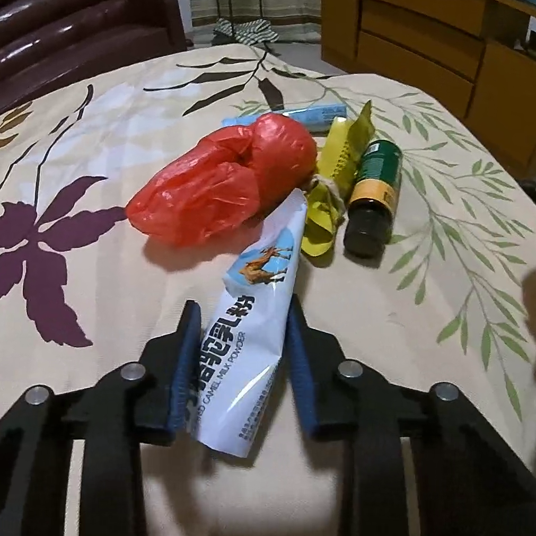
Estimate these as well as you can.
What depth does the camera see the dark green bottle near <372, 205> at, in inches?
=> 5.7 inches.
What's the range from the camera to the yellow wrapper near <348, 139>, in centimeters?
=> 16.3 centimeters.
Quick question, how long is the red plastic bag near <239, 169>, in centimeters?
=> 9.5 centimeters.
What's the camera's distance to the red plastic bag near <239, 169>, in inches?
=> 5.8 inches.
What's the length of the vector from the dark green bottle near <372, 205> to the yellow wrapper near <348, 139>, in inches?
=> 1.7 inches.
